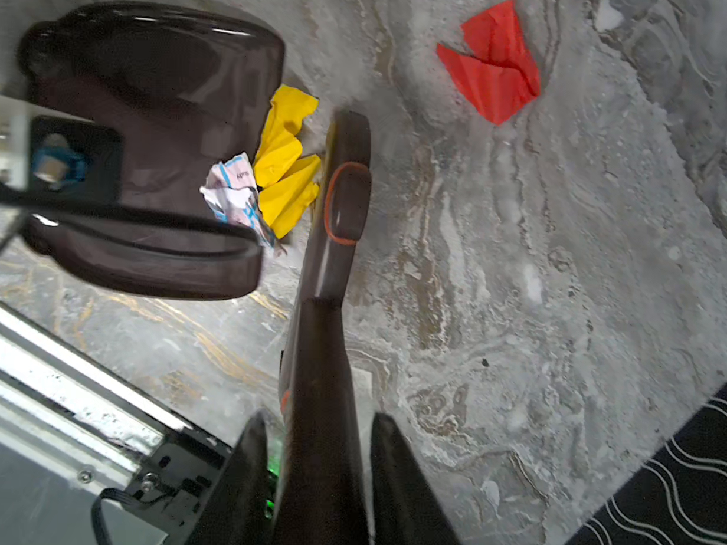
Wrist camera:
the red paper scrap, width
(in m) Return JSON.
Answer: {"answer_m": 0.048}
